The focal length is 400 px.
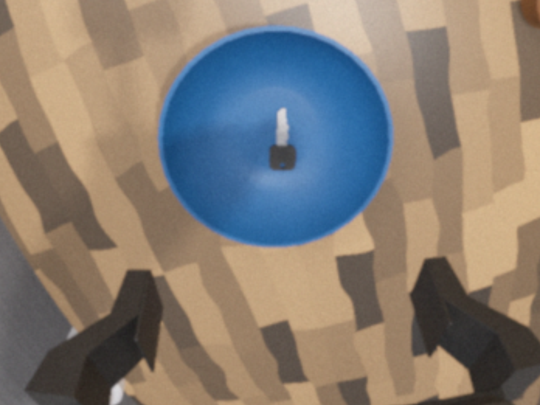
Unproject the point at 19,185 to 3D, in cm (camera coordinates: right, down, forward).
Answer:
(-21.9, -1.6, 30.4)

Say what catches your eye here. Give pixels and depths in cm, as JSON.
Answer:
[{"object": "bowl", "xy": [242, 128], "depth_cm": 28.5}, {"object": "key", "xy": [283, 148], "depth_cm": 28.9}]

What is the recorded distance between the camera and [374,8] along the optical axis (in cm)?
25.0

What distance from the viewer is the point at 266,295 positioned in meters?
0.364

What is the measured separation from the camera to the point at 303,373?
42.0cm

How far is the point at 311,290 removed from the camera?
36.2cm

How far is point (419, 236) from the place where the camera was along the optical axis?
33.8 centimetres

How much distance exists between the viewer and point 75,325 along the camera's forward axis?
0.382 meters

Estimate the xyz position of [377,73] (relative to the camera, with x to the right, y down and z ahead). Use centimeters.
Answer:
(7.8, -9.2, 27.2)

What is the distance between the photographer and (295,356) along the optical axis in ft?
1.329

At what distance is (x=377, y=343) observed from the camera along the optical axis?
400 millimetres
